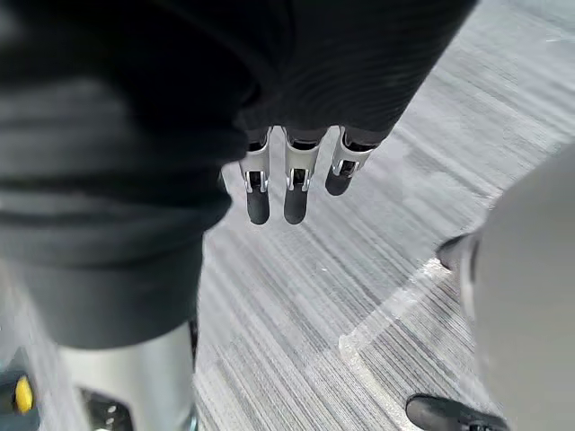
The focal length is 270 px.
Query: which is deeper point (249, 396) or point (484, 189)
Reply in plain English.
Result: Point (249, 396) sits farther back.
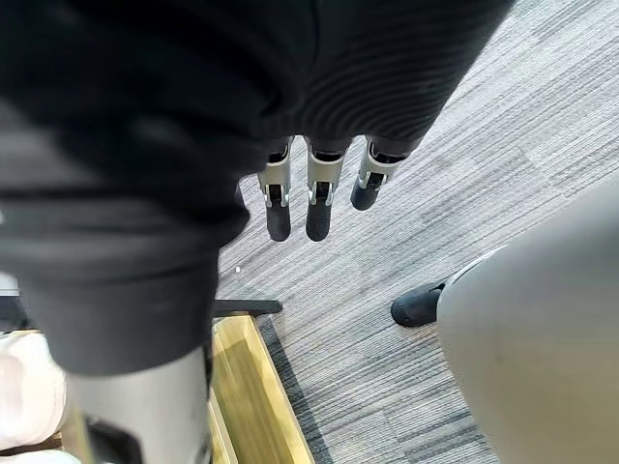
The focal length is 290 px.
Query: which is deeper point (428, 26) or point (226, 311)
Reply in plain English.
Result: Point (226, 311) sits farther back.
